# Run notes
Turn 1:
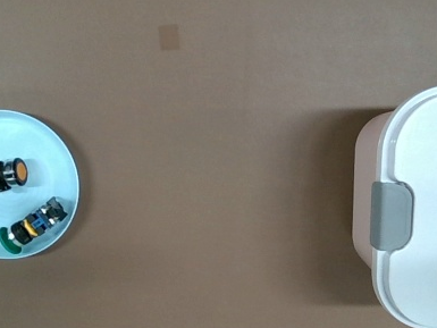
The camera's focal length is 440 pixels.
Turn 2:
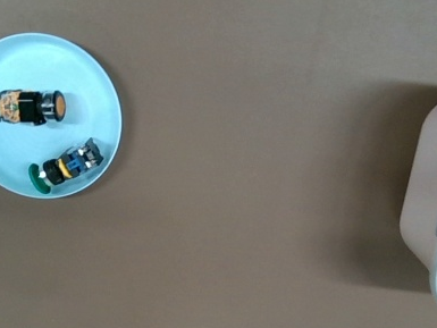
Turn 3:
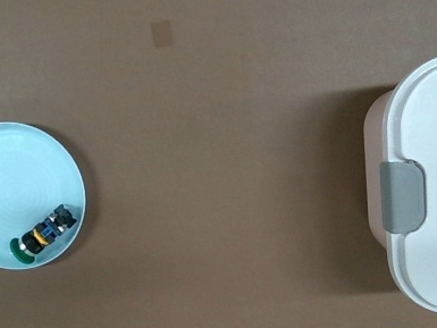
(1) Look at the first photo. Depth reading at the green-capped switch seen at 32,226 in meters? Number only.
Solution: 0.508
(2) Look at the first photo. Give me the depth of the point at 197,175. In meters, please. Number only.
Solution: 0.555
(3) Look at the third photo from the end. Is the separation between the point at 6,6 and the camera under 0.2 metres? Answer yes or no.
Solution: no
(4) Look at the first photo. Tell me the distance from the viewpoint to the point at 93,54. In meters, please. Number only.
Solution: 0.532
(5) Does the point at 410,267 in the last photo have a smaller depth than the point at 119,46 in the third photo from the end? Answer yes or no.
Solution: yes
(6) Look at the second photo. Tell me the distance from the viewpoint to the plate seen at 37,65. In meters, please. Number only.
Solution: 0.485
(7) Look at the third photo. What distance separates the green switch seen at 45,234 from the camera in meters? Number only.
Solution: 0.509
